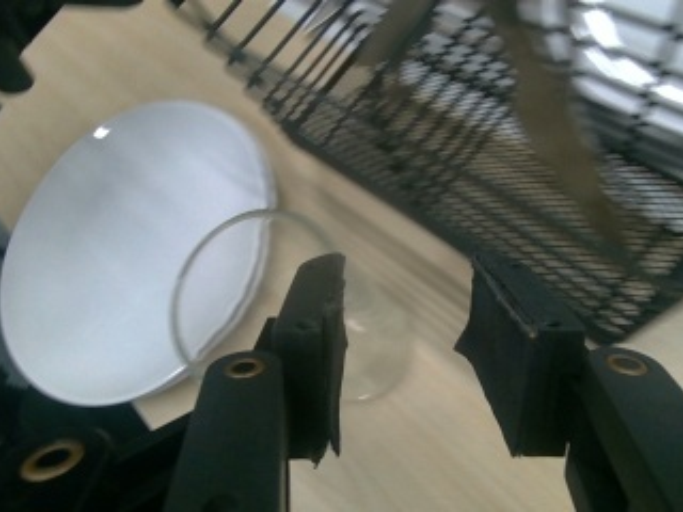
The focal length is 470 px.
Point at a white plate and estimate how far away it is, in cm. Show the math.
Pixel: (165, 173)
Edge pixels: (49, 393), (202, 104)
Size in pixels = √((202 - 49)² + (393 - 104)²) = 327 px
Physical size ≈ 20.3 cm
Depth = focal length × physical size / size in pixels = 470 × 20.3 / 327 = 29.2 cm
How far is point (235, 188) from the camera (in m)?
0.289
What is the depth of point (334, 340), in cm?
8.2
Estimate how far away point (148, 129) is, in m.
0.329
